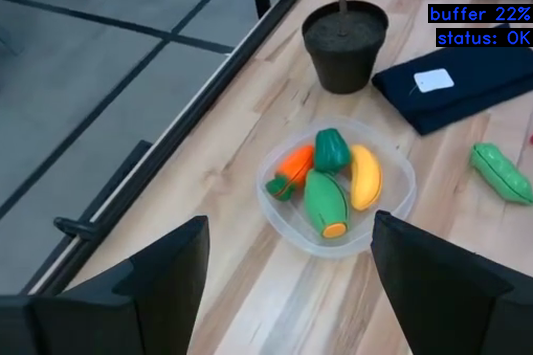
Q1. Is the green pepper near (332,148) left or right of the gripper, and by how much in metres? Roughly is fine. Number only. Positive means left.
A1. -0.08

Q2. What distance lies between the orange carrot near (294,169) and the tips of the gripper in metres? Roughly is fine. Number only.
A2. 0.33

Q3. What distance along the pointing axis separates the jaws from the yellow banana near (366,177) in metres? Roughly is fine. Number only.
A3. 0.29

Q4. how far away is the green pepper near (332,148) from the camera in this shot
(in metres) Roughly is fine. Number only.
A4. 0.42

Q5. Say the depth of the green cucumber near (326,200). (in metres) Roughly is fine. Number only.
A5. 0.40

